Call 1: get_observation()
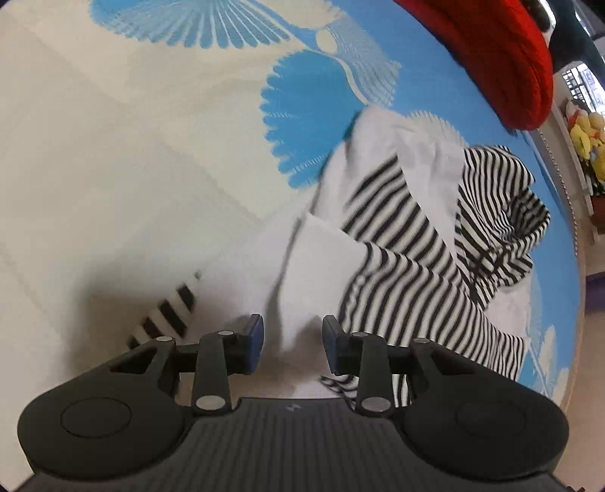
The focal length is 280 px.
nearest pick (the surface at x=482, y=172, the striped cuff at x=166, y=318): The striped cuff at x=166, y=318.
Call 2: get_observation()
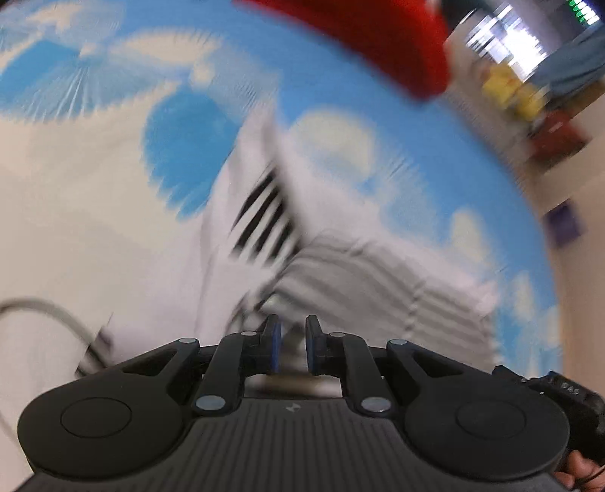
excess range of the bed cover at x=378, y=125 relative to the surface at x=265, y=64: 8 centimetres.
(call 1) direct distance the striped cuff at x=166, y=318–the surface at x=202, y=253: 5 centimetres.
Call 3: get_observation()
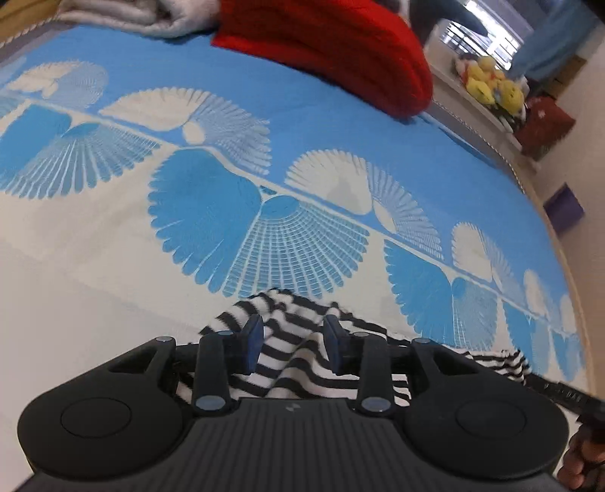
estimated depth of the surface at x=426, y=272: 38 centimetres.
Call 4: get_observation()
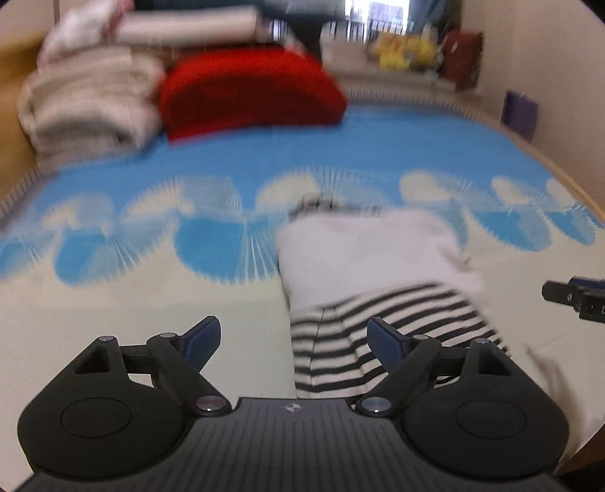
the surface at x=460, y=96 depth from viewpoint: 123 centimetres.
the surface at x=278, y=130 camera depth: 84 centimetres.
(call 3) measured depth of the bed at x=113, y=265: 21 centimetres.
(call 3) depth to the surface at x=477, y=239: 50 centimetres.
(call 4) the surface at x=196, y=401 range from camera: 6 centimetres.
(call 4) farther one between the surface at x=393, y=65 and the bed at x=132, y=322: The surface at x=393, y=65.
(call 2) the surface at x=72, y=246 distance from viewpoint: 17 centimetres.
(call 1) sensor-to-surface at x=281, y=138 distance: 23 centimetres.
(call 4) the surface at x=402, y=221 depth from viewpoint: 37 centimetres.
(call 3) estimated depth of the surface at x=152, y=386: 6 centimetres.
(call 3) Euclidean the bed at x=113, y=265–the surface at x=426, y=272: 39 centimetres.
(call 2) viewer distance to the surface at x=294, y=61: 40 centimetres.
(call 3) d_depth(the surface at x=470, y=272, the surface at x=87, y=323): 25 centimetres.
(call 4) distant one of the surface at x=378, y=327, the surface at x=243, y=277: The surface at x=243, y=277.
